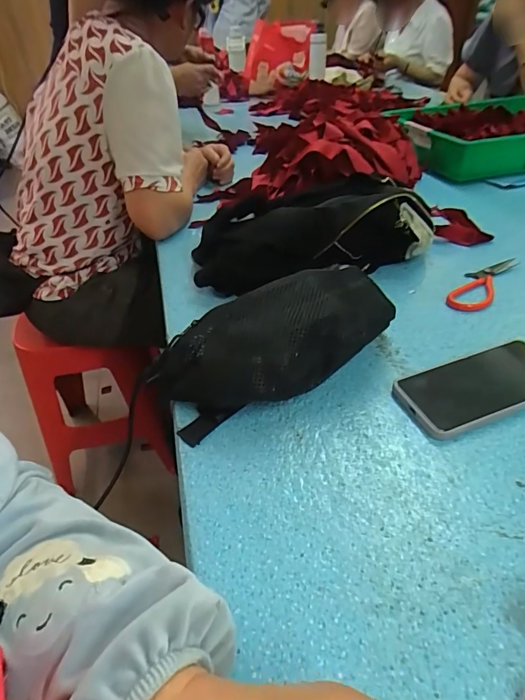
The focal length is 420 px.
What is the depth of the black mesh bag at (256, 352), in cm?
43.7
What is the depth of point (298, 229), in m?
0.551
